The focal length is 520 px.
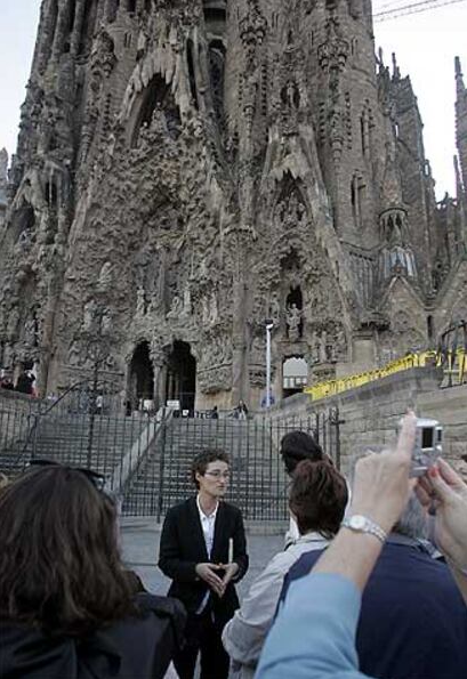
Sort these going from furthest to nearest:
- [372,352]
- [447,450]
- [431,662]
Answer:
[372,352], [447,450], [431,662]

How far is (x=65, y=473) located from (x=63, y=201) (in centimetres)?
2775

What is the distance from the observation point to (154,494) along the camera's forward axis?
33.6ft

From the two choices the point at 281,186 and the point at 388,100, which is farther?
the point at 388,100

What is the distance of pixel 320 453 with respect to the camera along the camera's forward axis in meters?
3.26

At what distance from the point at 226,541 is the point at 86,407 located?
17910 mm

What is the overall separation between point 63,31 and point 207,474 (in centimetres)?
3827

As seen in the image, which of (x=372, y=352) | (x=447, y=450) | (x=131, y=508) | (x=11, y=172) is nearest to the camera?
(x=447, y=450)

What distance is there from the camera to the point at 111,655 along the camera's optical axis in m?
1.00

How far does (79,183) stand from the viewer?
86.6ft

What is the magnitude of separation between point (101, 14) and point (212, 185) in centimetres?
1659

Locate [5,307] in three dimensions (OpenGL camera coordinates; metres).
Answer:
(-10.85, 1.52, -24.46)

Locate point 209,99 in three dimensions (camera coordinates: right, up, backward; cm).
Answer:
(-123, 1230, -2646)

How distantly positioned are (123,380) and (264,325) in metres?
7.59

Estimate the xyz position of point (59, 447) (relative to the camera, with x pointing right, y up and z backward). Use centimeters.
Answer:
(-424, -265, -1258)

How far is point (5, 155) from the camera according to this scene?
147ft

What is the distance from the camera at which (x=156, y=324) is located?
2476cm

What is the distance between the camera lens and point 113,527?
1157mm

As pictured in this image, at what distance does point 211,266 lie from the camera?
77.2 ft

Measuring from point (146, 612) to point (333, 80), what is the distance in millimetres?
27601

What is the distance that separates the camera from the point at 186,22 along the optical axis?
88.7ft

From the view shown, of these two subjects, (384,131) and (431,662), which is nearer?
(431,662)

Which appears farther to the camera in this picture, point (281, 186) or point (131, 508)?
point (281, 186)
